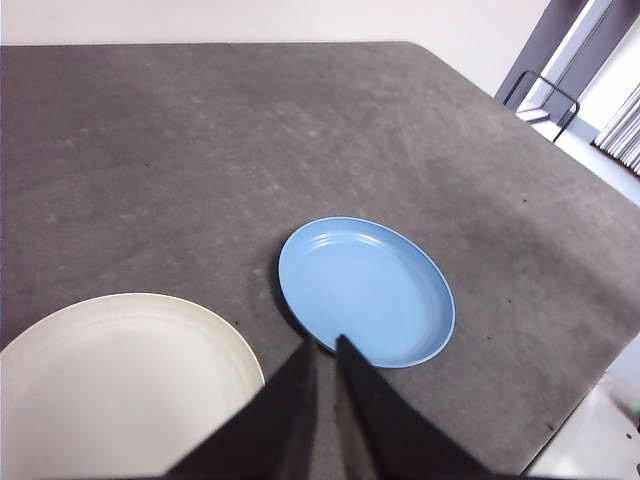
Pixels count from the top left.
nearer the camera? the spot at (169, 449) or the spot at (313, 337)
(1) the spot at (313, 337)
(2) the spot at (169, 449)
-> 2
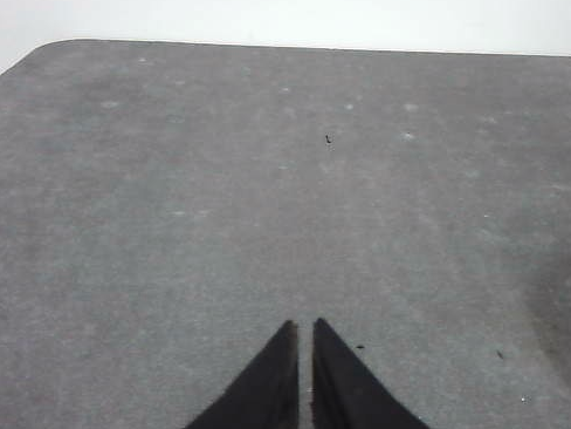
nearer the camera? the spot at (568, 244) or the spot at (107, 306)
(1) the spot at (568, 244)
(2) the spot at (107, 306)
-> 2
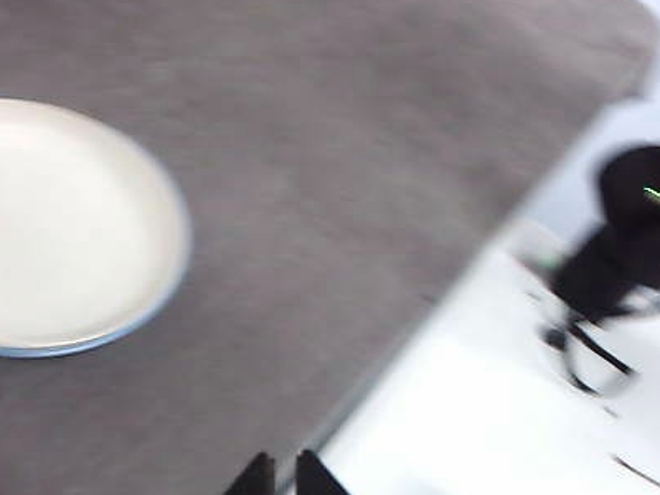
nearer the camera? the spot at (98, 75) or the spot at (195, 325)
(1) the spot at (98, 75)
(2) the spot at (195, 325)
-> 2
